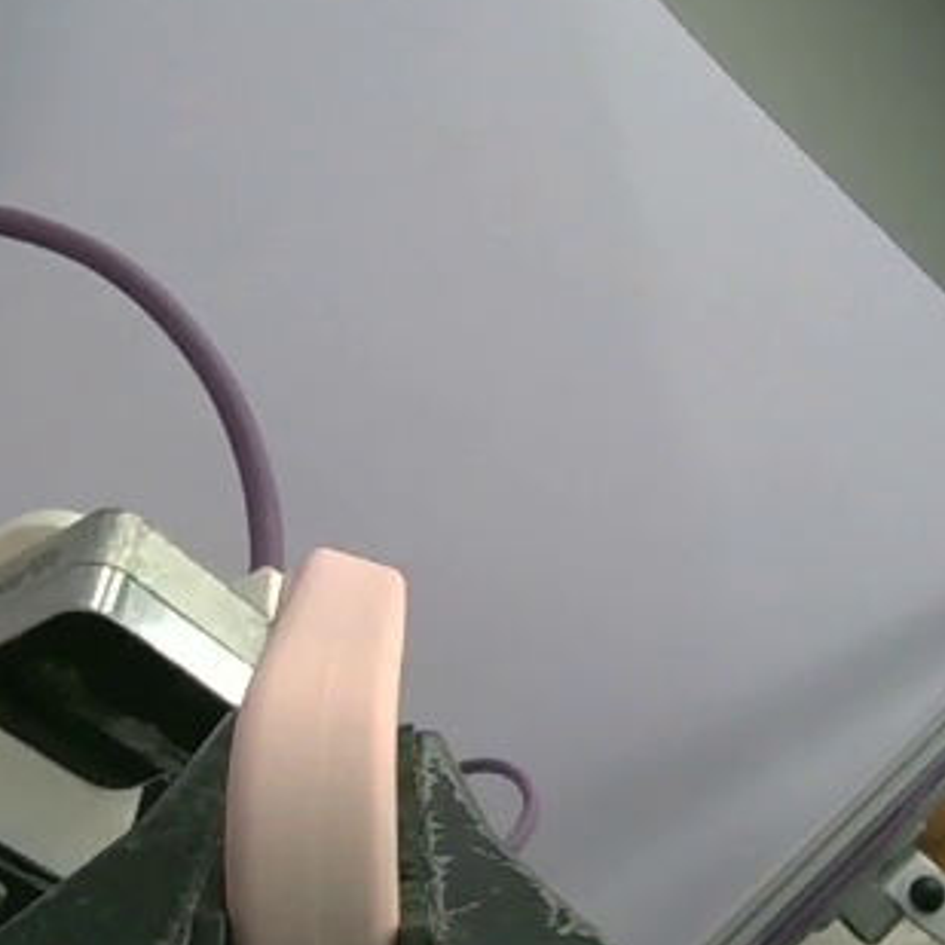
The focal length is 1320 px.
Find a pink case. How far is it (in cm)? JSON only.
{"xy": [310, 784], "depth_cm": 10.0}
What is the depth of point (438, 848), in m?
0.10
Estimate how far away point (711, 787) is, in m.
0.87
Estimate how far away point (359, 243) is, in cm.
81.3
